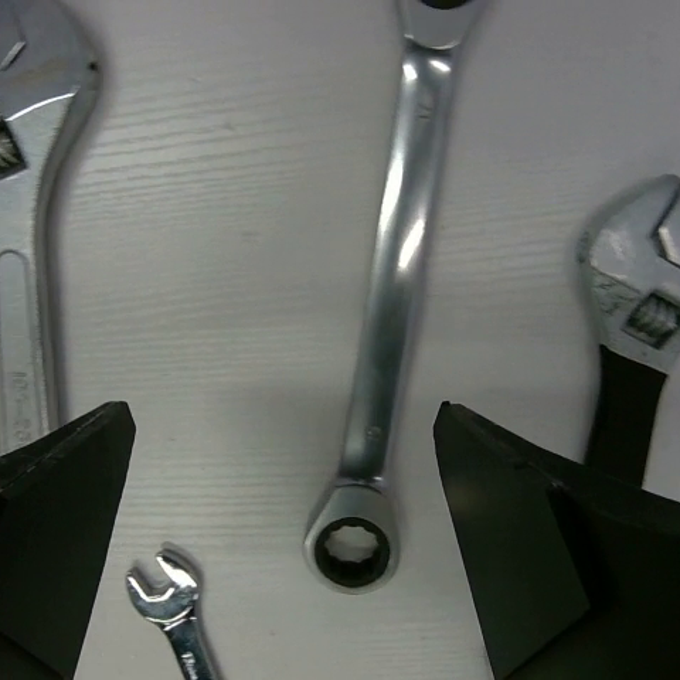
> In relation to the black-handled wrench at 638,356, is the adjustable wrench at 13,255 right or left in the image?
left
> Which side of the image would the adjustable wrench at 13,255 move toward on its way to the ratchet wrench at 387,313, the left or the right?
right
